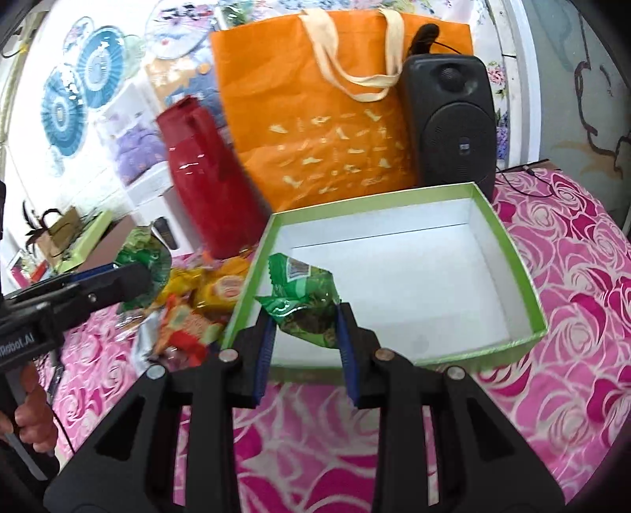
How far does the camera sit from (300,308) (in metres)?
0.106

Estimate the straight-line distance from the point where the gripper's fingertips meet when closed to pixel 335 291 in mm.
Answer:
23

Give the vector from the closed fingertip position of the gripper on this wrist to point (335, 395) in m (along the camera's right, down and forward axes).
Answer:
(0.028, 0.103, 0.069)

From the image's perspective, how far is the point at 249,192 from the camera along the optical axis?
16.66 inches

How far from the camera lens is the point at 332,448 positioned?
15.7 cm

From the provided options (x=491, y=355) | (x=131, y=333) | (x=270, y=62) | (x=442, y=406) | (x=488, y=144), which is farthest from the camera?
(x=131, y=333)

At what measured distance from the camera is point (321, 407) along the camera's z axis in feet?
0.631

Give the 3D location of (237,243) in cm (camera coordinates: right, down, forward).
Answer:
(-12.2, -0.9, 42.7)

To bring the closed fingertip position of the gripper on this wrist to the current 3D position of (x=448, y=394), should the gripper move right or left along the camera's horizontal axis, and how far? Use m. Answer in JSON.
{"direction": "right", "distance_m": 0.043}

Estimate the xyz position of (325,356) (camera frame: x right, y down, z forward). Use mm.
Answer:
(21, 111, 230)

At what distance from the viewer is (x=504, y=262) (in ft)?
0.615

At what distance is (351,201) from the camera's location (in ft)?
0.991

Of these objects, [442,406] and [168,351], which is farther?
[168,351]

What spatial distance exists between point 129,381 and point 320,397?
0.998ft

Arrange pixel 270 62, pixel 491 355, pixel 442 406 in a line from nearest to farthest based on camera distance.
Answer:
pixel 442 406
pixel 491 355
pixel 270 62

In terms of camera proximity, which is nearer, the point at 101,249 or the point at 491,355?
the point at 491,355

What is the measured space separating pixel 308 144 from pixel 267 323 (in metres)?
0.306

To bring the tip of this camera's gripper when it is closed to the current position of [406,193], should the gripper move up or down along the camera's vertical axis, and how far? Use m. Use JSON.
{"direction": "up", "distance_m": 0.105}

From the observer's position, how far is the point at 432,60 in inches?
7.41

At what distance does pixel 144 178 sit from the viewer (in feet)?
1.592

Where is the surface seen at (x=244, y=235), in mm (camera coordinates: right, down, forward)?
(-108, -23, 427)

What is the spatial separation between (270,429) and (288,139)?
1.206 ft

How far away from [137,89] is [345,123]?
440mm

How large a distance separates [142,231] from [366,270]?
252 mm

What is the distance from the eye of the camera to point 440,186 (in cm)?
26.2

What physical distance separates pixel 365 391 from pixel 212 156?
15.09 inches

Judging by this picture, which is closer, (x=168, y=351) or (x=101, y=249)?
(x=168, y=351)
